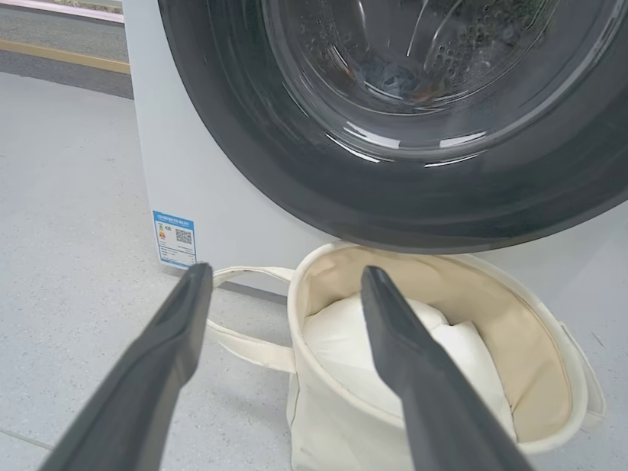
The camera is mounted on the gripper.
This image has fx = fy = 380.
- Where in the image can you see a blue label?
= (172, 237)
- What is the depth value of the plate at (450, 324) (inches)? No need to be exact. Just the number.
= Not visible
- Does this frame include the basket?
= Yes
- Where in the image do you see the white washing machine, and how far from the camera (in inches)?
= (193, 160), 19 inches
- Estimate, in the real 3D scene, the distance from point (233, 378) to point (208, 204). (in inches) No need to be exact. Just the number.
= 10
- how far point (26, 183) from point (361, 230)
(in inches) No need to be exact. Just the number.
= 32
